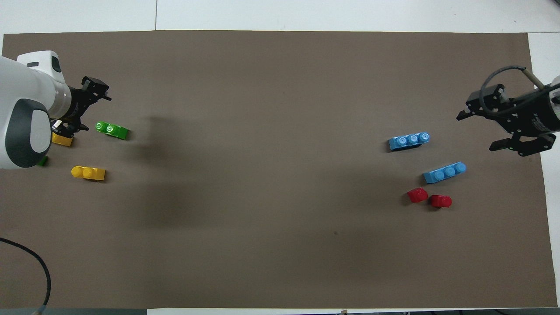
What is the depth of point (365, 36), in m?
0.897
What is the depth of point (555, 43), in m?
0.894
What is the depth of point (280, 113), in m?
0.876
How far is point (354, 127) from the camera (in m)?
0.872
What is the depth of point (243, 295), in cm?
81.6
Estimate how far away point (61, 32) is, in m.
0.915
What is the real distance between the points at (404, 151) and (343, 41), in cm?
37.1
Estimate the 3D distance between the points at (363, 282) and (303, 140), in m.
0.425
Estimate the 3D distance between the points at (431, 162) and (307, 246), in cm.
42.3
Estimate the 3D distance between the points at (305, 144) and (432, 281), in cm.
51.3
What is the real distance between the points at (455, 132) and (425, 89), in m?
0.150
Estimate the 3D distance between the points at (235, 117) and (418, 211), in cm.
58.6
